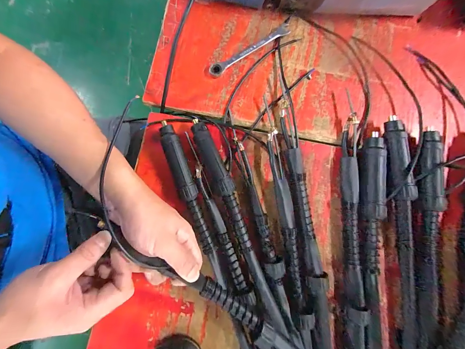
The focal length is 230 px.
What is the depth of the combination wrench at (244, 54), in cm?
37.5
